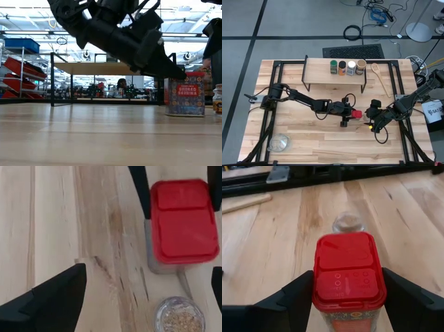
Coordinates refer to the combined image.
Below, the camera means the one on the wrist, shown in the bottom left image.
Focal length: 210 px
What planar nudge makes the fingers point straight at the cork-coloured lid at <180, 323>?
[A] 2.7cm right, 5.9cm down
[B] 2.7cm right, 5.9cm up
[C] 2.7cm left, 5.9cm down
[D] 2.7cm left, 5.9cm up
A
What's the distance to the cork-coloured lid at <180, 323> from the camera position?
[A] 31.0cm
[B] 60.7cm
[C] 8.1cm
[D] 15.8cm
D
